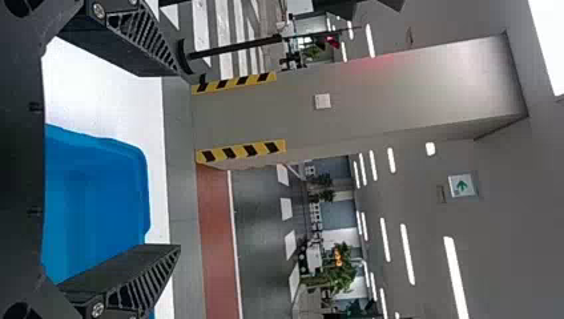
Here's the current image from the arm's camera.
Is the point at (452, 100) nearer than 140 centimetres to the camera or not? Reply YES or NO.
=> NO.
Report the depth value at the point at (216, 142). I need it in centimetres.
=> The point at (216, 142) sits about 251 centimetres away.
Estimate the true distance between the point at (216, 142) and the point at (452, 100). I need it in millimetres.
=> I'd say 1975 millimetres.
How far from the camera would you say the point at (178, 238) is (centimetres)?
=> Roughly 208 centimetres.
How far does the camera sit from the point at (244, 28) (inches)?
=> Its depth is about 207 inches.
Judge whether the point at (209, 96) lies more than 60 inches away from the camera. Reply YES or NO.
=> YES.
